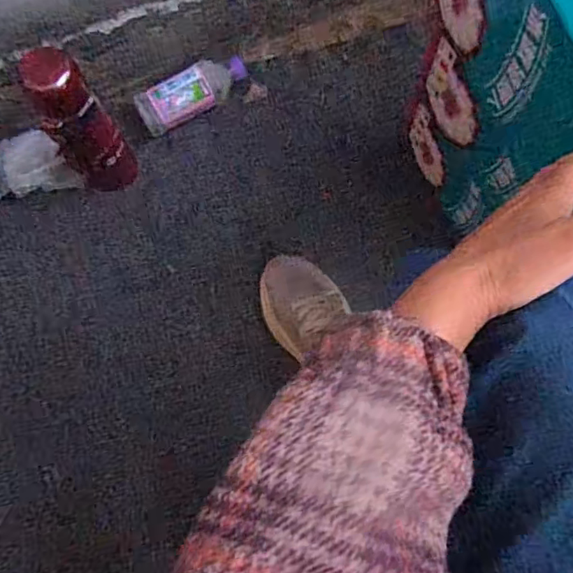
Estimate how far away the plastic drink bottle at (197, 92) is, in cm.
77.1
